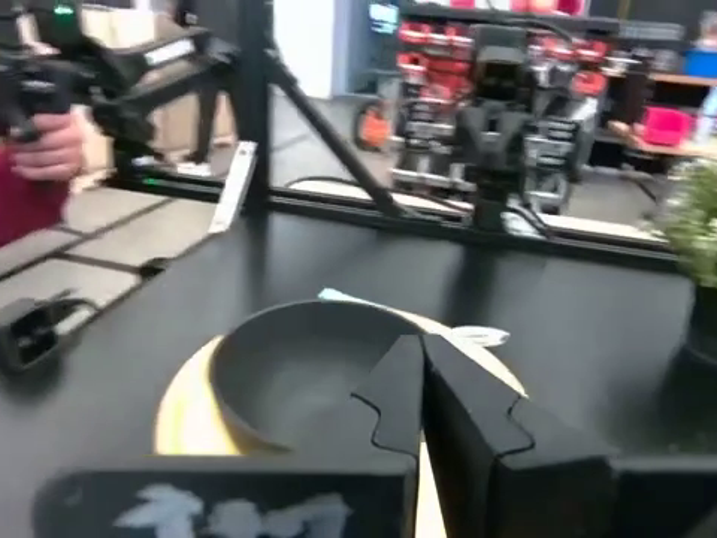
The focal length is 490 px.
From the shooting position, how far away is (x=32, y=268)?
2.335 m

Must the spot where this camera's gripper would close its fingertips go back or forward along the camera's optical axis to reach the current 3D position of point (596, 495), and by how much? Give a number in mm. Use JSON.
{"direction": "back", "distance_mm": 72}

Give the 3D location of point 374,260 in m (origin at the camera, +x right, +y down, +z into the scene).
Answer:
(0.020, -0.010, 0.613)

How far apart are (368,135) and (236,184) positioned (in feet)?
9.743

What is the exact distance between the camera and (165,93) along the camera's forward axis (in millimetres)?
795

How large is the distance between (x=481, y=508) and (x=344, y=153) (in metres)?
0.679

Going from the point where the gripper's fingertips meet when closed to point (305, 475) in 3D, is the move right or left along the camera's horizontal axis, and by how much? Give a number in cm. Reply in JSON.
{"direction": "left", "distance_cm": 1.7}

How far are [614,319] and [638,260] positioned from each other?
182 millimetres

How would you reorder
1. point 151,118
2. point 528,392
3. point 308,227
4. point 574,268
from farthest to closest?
point 151,118 > point 308,227 > point 574,268 > point 528,392

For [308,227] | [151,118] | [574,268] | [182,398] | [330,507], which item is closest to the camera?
[330,507]

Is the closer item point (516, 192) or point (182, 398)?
point (182, 398)

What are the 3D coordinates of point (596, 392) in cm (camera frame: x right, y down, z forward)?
(20.4, 10.5, 40.7)

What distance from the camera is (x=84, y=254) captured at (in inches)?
97.97

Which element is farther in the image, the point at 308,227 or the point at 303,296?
the point at 308,227

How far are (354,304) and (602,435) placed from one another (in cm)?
21.4

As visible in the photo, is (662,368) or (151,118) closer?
(662,368)

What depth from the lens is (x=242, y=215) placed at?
2.381 feet

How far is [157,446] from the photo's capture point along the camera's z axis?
0.307 metres

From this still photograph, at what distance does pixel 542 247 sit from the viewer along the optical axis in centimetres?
66.8

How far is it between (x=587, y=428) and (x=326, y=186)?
595 mm

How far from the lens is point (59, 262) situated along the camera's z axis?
2.395 m

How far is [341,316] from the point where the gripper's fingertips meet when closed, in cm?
25.0

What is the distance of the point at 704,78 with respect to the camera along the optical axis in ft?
9.910

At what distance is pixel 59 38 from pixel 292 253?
0.429 meters

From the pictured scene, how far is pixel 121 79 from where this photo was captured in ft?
2.468

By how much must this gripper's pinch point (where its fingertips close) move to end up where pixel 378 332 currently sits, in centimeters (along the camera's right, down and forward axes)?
(0.1, 2.7, 24.2)

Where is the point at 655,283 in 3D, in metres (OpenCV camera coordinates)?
(0.370, 0.018, 0.592)
